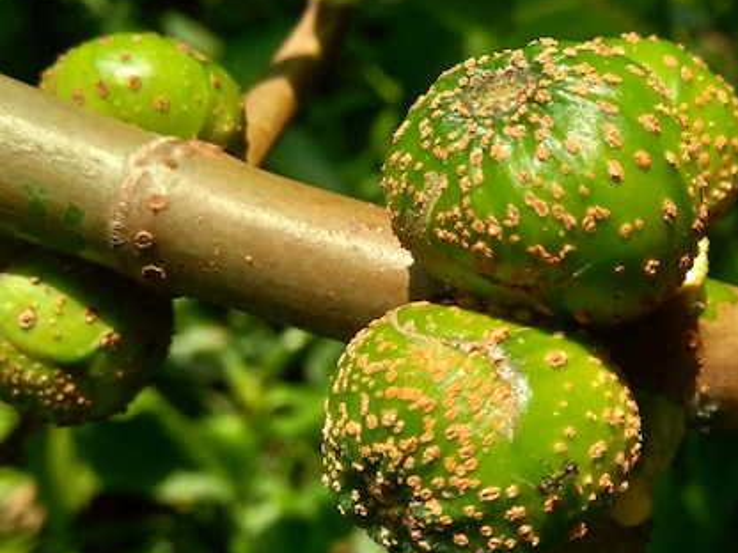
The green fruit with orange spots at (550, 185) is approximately 1 in in width.
